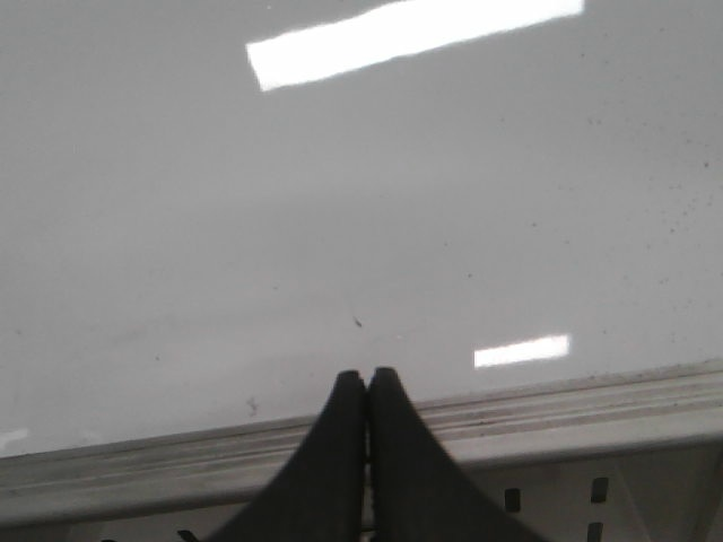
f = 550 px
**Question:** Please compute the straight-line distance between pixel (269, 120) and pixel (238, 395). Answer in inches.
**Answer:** About 4.0 in, straight-line.

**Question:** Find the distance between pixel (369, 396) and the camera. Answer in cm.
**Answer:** Approximately 10.1 cm.

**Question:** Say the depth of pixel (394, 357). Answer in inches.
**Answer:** I'd estimate 8.0 in.

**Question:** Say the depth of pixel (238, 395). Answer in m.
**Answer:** 0.205 m or so.

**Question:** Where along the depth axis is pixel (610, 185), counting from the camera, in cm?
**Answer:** 19.4 cm.

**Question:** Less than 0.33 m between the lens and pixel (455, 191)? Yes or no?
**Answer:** yes

